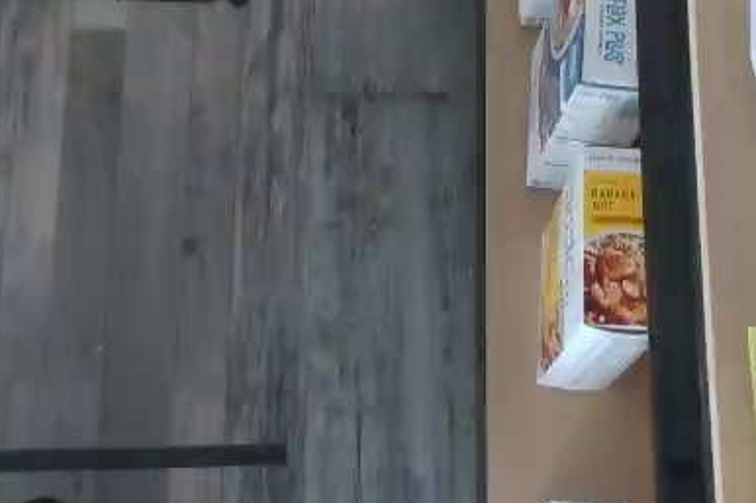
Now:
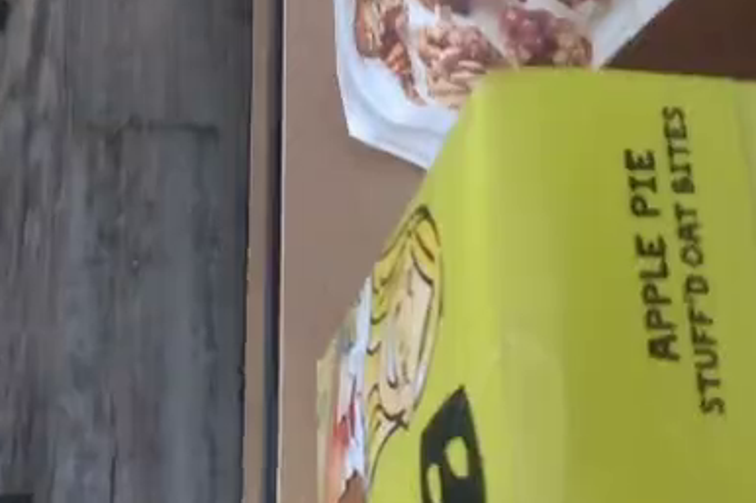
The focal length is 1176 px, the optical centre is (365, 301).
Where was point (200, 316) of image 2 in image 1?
[436, 276]
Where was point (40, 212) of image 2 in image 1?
[284, 178]
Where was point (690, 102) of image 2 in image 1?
out of view
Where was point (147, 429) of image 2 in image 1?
[390, 385]
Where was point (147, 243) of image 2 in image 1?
[384, 207]
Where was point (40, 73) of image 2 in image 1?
[280, 45]
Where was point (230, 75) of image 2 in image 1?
[459, 40]
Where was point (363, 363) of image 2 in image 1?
out of view
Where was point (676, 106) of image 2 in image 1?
out of view
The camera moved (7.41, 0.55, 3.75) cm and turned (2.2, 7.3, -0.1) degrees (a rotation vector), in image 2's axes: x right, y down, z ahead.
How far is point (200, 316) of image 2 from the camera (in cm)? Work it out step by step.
Same point in image 1: (436, 276)
Lens distortion: small
Corrected for the turn = (436, 276) rotated by (-2.2, -7.3, 0.1) degrees = (286, 321)
Parallax in x = 286 - 200 = 86 px
Pixels from centre = 286 - 365 = -79 px
Depth = (focal length * move right - pixels from centre * move ahead) / parallax = (1176 * 7.41 - (-79) * 3.75) / 86 = (8714.16 - (-296.25)) / 86 = 9010.41 / 86 = 104.8 cm
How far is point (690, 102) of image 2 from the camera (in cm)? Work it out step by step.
Same point in image 1: out of view, so can't triangulate
Depth by eye ≈ 15.6 cm
